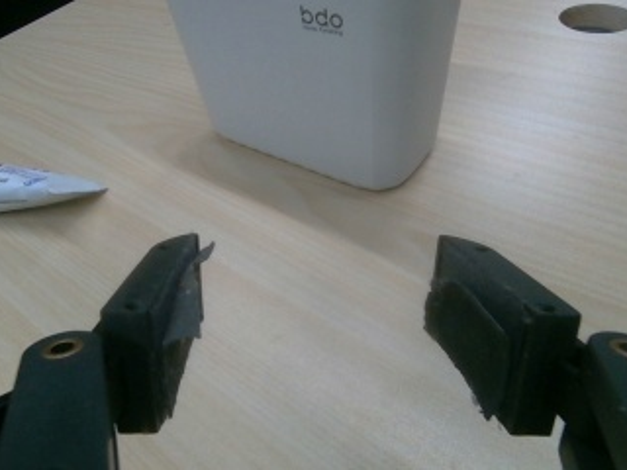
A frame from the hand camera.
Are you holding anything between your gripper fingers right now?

No, there is nothing between my gripper fingers.

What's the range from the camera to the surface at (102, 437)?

4.7 cm

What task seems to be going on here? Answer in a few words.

Reaching over a table, gripper open

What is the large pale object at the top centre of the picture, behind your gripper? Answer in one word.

Container

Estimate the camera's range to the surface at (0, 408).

5.8 cm

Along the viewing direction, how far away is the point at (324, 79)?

20.1 cm

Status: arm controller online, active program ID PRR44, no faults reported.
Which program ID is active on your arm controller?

The active program ID is PRR44.

